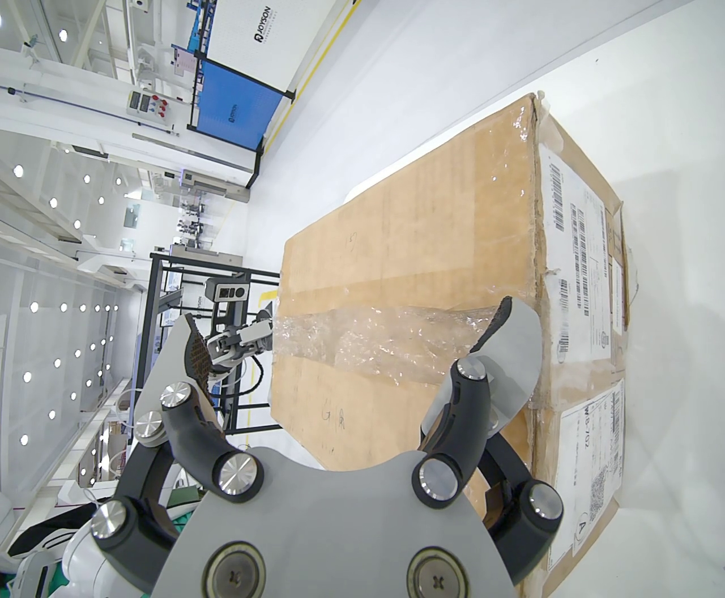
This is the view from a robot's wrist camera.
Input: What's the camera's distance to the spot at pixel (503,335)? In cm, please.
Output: 8.3
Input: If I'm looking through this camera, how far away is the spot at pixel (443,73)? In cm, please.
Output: 125.2
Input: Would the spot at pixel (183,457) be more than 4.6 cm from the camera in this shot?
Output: yes
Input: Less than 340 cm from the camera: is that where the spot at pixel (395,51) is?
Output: yes
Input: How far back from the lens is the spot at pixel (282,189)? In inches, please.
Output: 121.9
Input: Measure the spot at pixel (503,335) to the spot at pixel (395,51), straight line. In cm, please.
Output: 214.5
